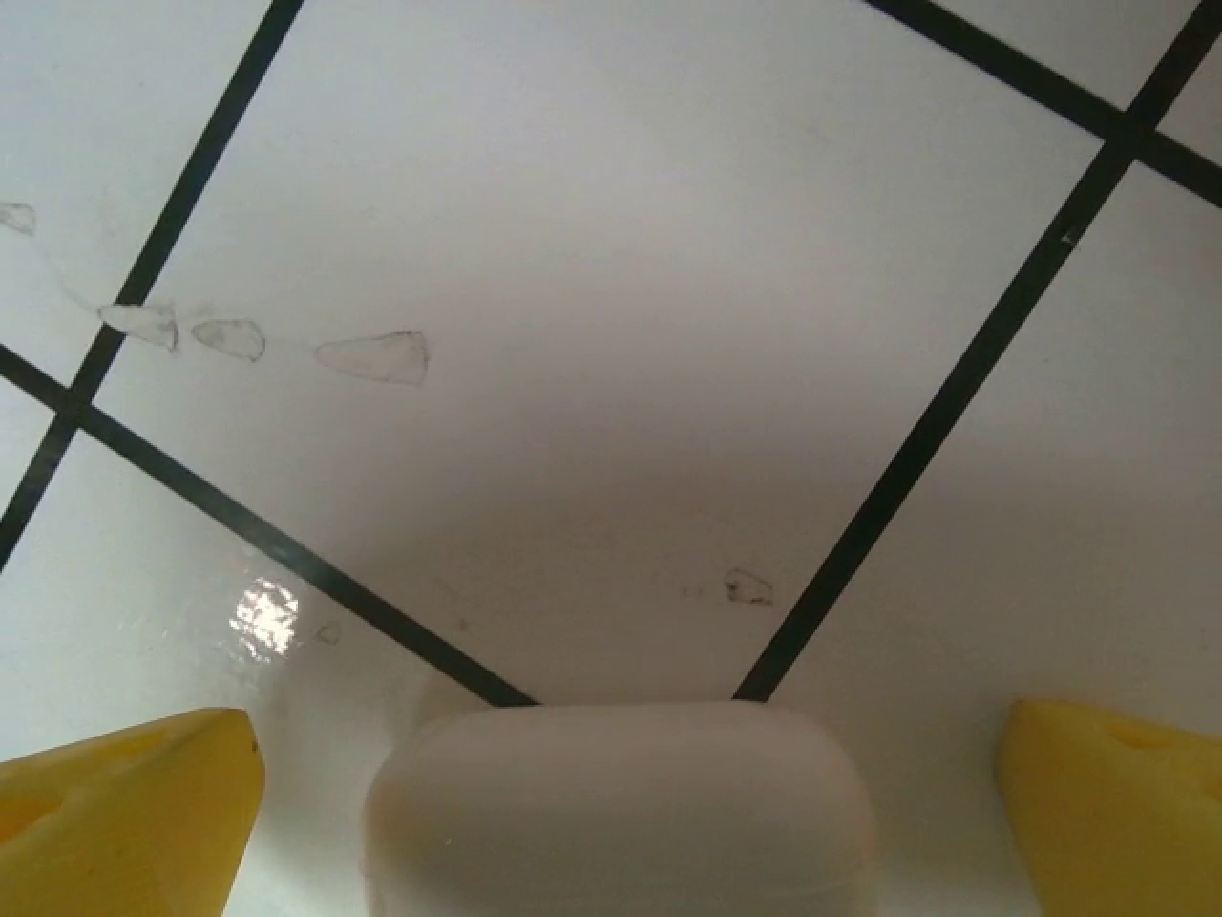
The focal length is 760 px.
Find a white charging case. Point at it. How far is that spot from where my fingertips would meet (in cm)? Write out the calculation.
Where the fingertips would meet: at (627, 744), depth ≈ 9.3 cm
White charging case: at (621, 824), depth ≈ 8.6 cm
Forward = object depth - fingertip depth = 8.6 - 9.3 = -0.7 cm
Right of the fingertips ≈ -0.1 cm
Down from the fingertips ≈ 0.7 cm
Total distance = √(forward² + right² + down²) = √((-0.7)² + (-0.1)² + 0.7²) = 1.0 cm
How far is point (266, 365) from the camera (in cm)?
10.1
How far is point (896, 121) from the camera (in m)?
0.091
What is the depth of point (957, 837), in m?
0.095
